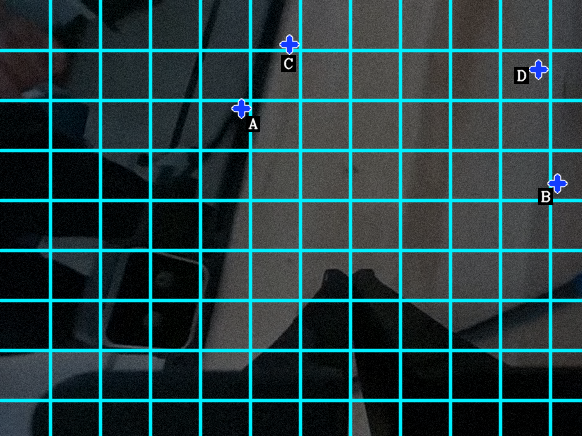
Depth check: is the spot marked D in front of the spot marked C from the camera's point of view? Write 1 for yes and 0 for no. 1
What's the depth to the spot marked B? It's about 12.0 cm away.
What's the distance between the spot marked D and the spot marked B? Roughly 4.5 cm in a straight line.
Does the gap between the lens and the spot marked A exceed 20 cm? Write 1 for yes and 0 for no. 1
